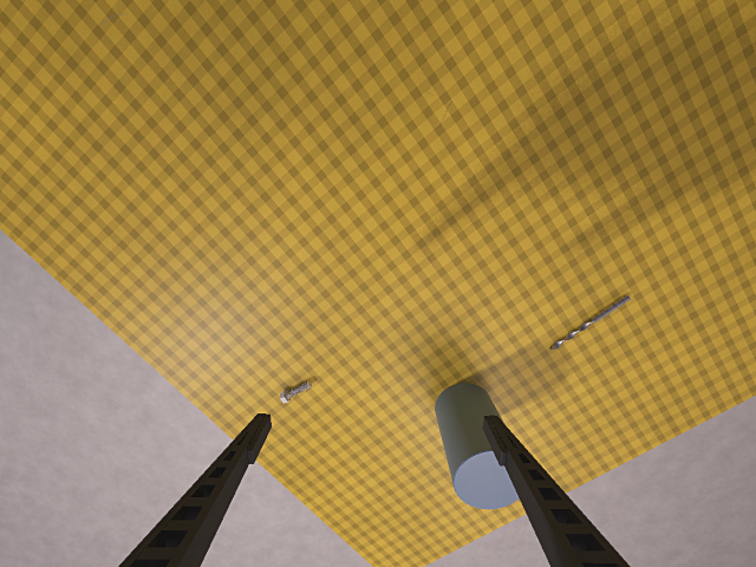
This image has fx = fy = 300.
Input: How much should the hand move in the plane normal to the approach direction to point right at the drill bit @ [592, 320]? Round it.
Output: Right: 0.17 m; up: 0.01 m.
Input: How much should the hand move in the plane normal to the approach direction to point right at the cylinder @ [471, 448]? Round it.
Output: Right: 0.06 m; down: 0.06 m.
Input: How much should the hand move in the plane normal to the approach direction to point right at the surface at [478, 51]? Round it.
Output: Right: 0.07 m; up: 0.20 m.
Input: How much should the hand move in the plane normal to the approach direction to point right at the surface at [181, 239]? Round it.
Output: Left: 0.15 m; up: 0.07 m.
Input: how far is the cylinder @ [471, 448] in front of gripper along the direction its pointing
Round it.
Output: 0.05 m.
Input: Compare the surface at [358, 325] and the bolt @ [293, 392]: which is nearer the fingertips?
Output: The surface at [358, 325].
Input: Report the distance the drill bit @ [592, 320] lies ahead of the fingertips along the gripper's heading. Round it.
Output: 0.11 m.
